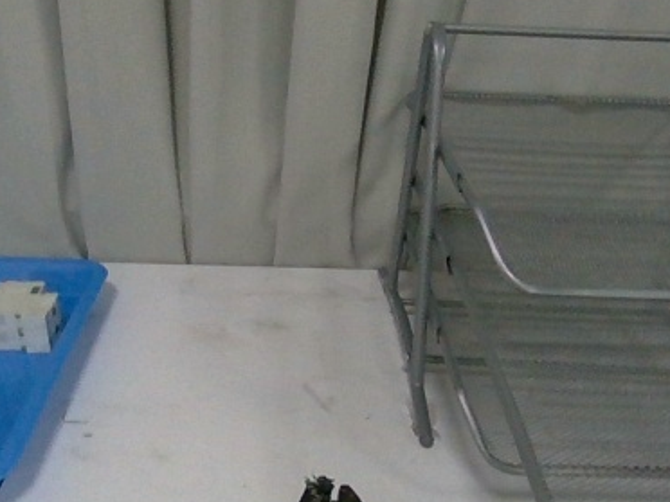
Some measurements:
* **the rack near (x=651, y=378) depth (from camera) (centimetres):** 60.4
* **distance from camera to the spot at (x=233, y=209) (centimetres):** 70.7
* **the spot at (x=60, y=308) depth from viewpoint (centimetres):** 60.9
